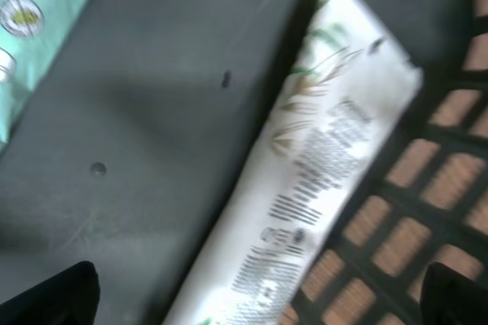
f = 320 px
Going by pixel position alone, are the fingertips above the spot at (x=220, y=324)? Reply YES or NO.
YES
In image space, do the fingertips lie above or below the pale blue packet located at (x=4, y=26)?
below
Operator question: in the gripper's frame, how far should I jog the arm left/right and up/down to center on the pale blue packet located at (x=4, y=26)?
87 millimetres left / 68 millimetres up
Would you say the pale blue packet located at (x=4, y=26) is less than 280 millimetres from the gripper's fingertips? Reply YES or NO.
YES
